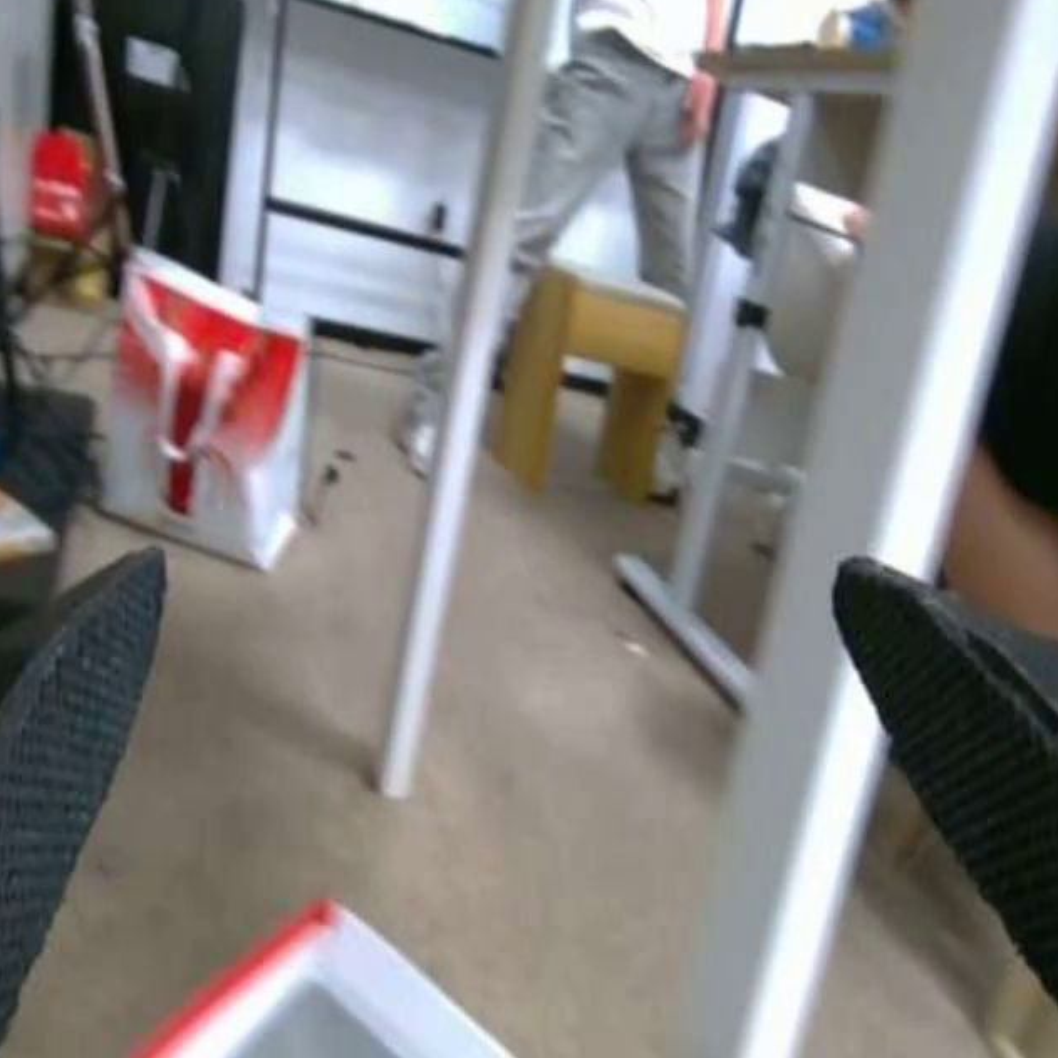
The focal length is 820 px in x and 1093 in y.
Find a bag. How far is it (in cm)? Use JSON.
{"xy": [208, 379], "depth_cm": 123.3}
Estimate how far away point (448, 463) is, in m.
0.80
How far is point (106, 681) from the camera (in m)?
0.10
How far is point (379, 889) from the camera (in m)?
0.79
